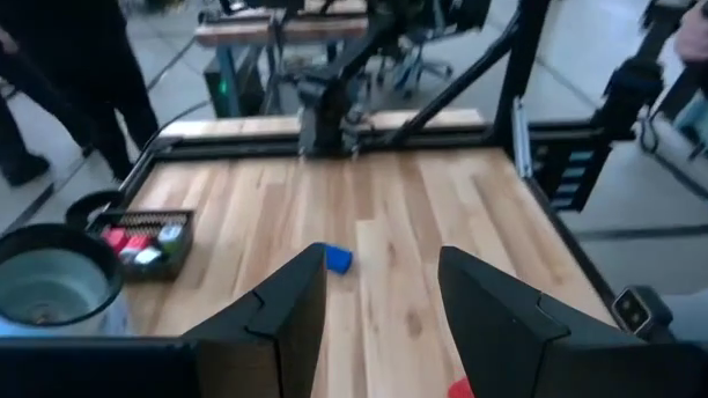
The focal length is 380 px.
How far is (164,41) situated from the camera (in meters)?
3.941

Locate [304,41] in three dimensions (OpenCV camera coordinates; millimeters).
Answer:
(-209, -670, 1591)

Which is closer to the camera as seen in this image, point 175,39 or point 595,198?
point 595,198

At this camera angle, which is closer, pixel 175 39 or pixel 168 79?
pixel 168 79

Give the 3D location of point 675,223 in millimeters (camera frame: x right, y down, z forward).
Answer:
(1570, 122, 1821)

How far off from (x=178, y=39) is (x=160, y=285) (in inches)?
165.28

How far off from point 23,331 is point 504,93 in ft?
2.494

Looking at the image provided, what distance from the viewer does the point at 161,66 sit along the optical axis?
3361 millimetres

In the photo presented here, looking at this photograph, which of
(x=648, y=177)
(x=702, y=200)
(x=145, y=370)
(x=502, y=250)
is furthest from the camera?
(x=648, y=177)

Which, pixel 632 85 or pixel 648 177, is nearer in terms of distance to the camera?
pixel 632 85

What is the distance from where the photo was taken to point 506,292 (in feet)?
0.248

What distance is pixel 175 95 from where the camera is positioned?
2893 mm

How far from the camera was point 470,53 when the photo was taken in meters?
3.359

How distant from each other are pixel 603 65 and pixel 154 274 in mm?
3525

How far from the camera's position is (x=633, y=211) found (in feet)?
6.234

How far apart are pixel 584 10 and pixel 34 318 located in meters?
5.074

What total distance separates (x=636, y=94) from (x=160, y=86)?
324.3 cm

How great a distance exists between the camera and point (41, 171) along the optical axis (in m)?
2.276

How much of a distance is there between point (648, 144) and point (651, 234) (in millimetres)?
954

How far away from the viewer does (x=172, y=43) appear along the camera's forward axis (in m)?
3.865

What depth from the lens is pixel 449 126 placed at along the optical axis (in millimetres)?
821

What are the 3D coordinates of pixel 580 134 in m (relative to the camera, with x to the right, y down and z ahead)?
(0.474, -0.135, 0.784)

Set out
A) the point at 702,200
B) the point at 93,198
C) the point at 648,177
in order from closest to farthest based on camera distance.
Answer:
the point at 93,198, the point at 702,200, the point at 648,177
